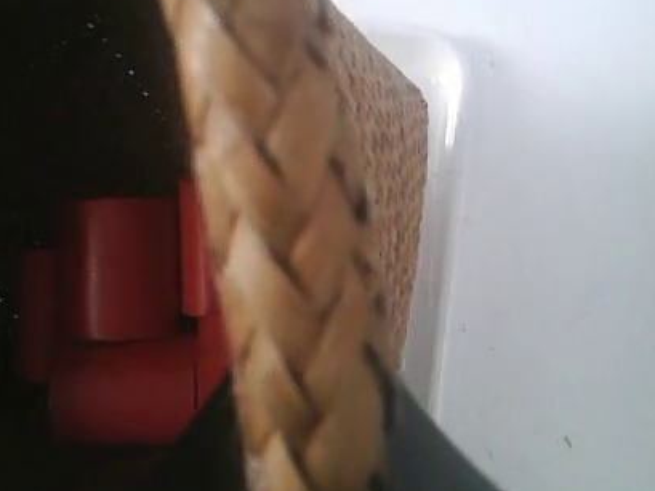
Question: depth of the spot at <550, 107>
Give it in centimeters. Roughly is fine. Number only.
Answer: 38

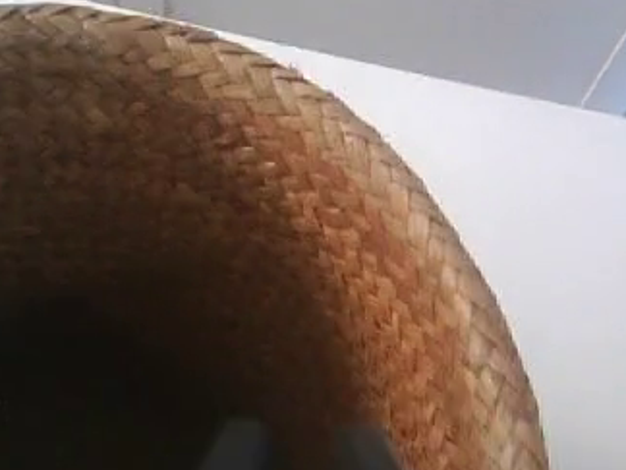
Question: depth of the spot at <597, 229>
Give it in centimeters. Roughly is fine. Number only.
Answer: 55

